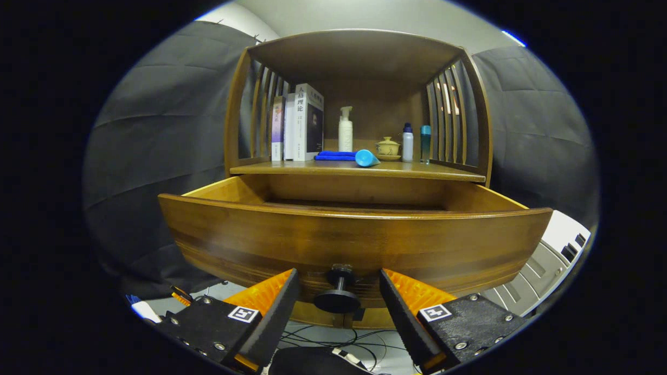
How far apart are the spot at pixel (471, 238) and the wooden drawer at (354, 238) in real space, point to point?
about 4.3 inches
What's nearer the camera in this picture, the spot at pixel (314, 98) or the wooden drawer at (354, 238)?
the wooden drawer at (354, 238)
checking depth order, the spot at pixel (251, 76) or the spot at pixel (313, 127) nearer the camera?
the spot at pixel (313, 127)
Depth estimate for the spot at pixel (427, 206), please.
about 16.6 inches
